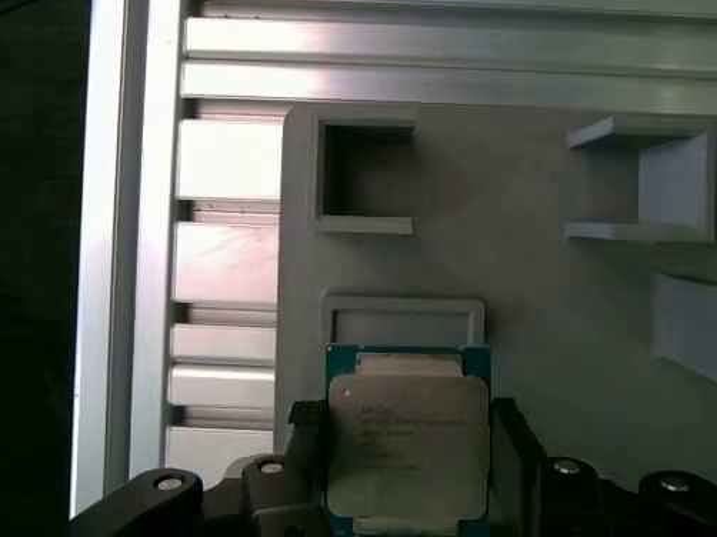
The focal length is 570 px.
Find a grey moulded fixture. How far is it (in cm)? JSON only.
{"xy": [650, 162], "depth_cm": 20.5}
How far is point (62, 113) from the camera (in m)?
1.077
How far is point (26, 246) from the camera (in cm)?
106.5
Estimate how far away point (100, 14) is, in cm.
22.1
